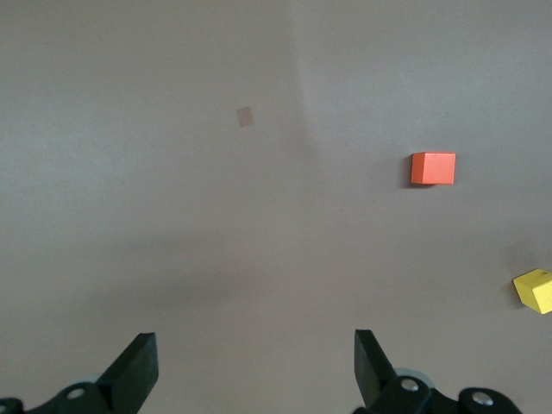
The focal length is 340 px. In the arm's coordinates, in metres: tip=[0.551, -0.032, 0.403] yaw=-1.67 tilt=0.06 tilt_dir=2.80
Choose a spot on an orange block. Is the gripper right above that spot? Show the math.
Orange block: pixel (432, 167)
Spot straight below the gripper: (276, 213)
Offset right in the picture: about 0.244 m
Offset up in the picture: about 0.074 m
Picture right, in the arm's axes = (cos(yaw), sin(yaw)) = (cos(-1.67), sin(-1.67)) = (-0.099, -0.995)
Picture up, in the arm's axes = (-sin(yaw), cos(yaw)) = (0.995, -0.099)
Move = offset right * picture right + offset up * picture up = 0.244 * (-0.099, -0.995) + 0.074 * (0.995, -0.099) = (0.049, -0.250) m
New position = tip + move = (0.551, -0.032) + (0.049, -0.250) = (0.600, -0.282) m
Distance to move = sqrt(0.049^2 + (-0.250)^2) = 0.255 m
Lined up (within 0.02 m)? 0.255 >= 0.02, so no
